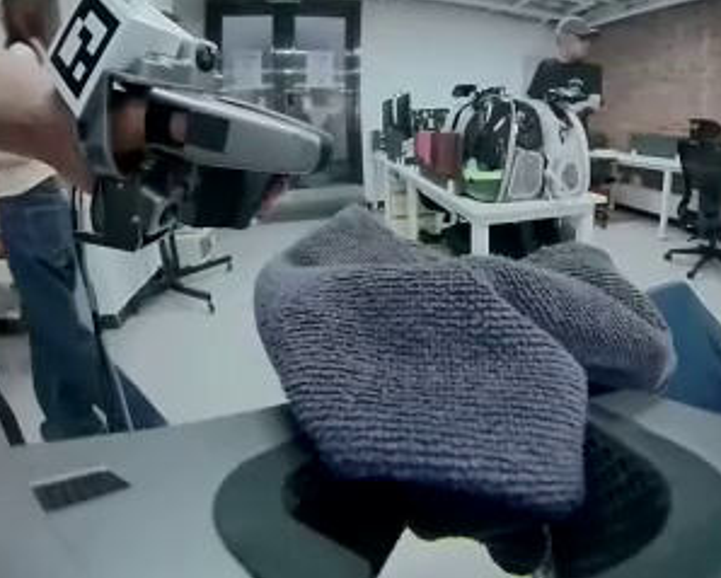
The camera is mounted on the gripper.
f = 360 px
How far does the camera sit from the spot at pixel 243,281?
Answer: 293.1 cm
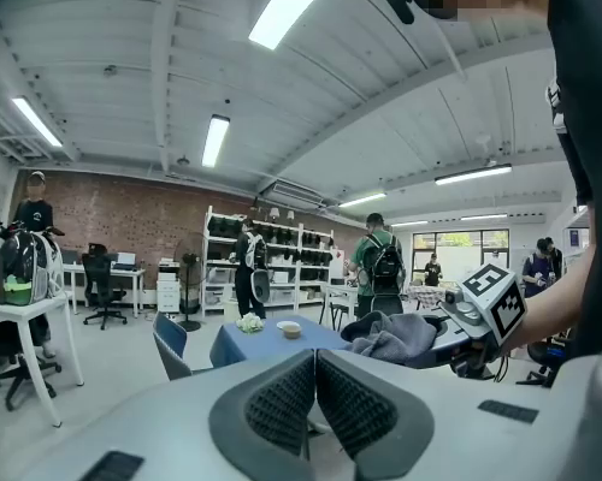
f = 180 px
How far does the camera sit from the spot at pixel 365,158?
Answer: 300.0 cm
